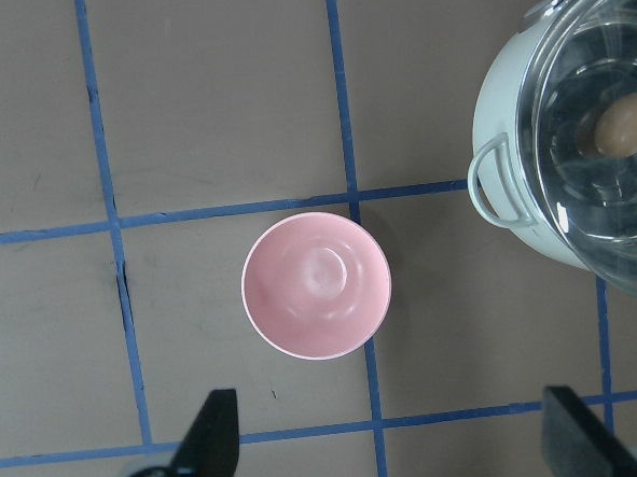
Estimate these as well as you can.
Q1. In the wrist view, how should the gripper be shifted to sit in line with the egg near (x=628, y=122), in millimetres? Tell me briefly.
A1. You'd go 221 millimetres right and 112 millimetres up.

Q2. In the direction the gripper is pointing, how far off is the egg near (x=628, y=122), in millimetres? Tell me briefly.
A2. The egg near (x=628, y=122) is 266 millimetres ahead.

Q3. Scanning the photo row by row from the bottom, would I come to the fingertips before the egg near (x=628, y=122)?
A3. Yes.

